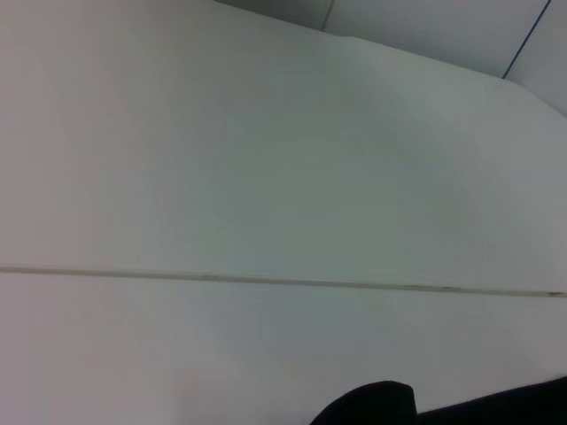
Q1. what is distance between the spot at pixel (353,265) and the spot at pixel (115,169)
(Unit: centimeters)
A1. 16.8

Q2. Looking at this photo, what's the depth of the spot at pixel (145,58)? (Unit: centimeters)
A2. 50.9

Q3. Is the spot at pixel (483,117) located more distant from the camera compared to the spot at pixel (353,265)? Answer yes or no.
A3. yes

